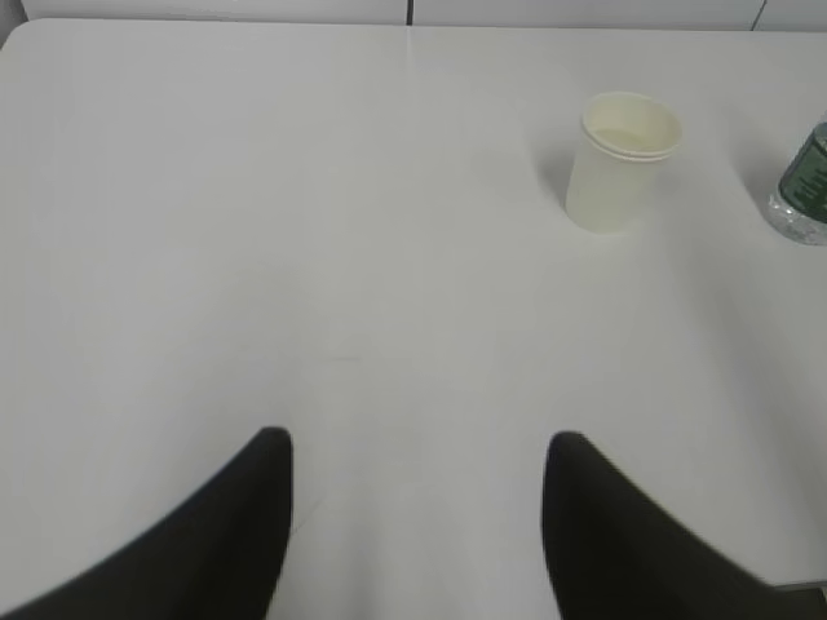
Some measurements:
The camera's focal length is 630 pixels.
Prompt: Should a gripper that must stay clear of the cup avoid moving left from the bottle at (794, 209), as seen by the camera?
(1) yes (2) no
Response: 1

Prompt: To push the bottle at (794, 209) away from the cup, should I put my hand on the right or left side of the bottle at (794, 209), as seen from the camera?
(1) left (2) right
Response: 1

